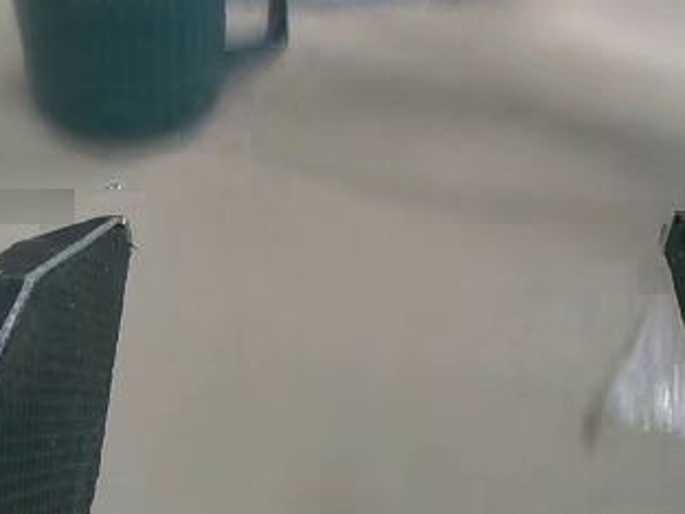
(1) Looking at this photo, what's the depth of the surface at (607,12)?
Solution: 40.8 cm
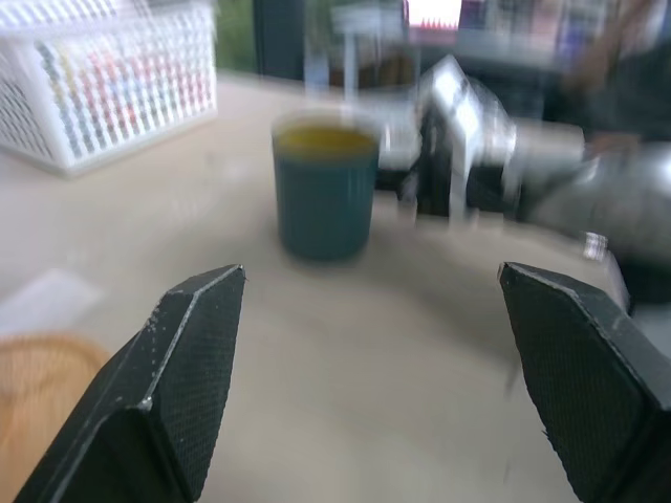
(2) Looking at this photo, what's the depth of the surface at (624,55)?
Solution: 89.3 cm
